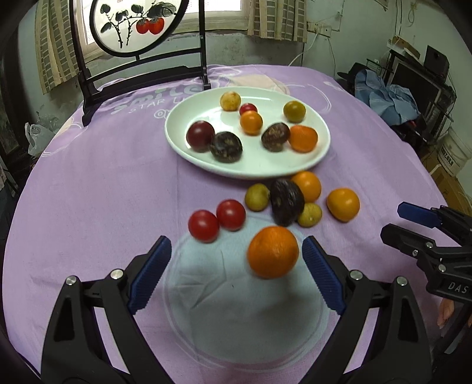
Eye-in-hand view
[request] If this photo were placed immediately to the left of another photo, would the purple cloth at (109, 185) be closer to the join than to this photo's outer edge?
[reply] no
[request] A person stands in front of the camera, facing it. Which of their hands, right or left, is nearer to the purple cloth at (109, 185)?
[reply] right
